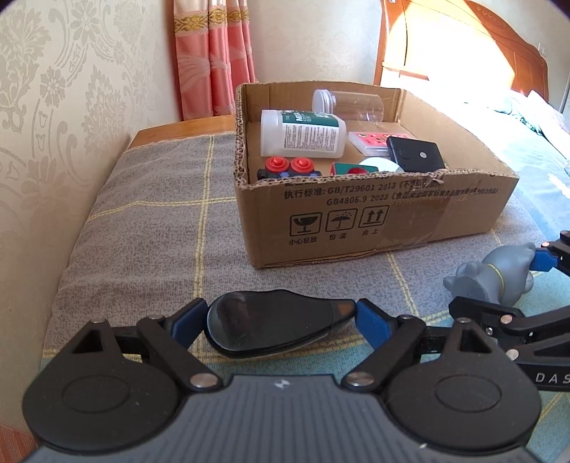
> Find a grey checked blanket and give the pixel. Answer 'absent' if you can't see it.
149,231
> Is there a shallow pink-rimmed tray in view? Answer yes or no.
no
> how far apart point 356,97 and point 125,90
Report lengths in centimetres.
about 37.5 centimeters
